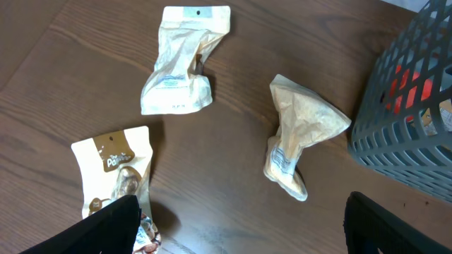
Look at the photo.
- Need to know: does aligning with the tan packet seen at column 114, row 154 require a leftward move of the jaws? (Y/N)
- Y.
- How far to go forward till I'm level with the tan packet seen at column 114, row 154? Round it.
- ~0.26 meters.
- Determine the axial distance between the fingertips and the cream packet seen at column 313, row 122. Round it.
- ~0.28 meters.
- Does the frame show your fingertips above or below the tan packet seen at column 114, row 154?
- Below.
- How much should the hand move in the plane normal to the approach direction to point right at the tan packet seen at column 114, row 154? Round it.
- Left 0.20 meters, then down 0.14 meters.
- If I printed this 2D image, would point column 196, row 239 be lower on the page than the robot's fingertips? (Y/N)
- Y.
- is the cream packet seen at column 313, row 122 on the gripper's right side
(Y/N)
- Y.
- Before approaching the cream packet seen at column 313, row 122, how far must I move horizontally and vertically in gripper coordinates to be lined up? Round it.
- Right 0.14 meters, then down 0.09 meters.
